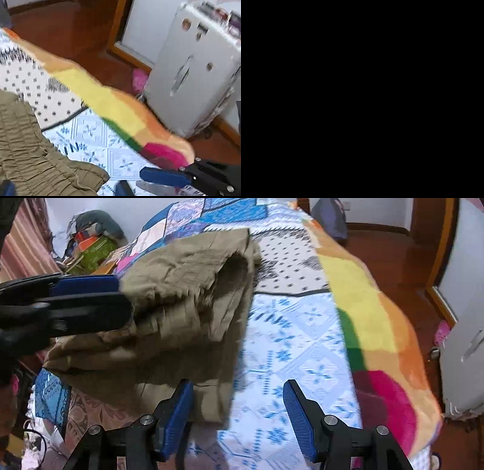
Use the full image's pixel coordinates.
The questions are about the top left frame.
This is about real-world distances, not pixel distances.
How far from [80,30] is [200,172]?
1.71 metres

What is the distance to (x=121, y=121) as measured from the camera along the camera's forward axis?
34.1 centimetres

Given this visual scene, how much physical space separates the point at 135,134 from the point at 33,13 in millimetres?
1865

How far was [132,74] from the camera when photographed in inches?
55.86

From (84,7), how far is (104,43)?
79.3 cm

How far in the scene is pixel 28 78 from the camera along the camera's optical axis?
1.144 feet

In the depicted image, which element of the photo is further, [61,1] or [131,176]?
[61,1]

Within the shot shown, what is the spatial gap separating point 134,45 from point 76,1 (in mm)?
1192

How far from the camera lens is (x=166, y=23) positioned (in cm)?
123.3

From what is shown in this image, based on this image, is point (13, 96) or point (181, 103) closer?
point (13, 96)

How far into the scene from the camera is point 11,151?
0.575 feet

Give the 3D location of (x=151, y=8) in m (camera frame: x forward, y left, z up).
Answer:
(1.234, -0.216, 0.554)

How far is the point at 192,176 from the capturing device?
8.06 inches

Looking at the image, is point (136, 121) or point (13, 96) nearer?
point (13, 96)

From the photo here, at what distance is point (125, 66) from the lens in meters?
1.48

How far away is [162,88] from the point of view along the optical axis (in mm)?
1067

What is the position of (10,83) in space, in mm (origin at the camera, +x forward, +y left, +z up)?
(330, 187, 30)
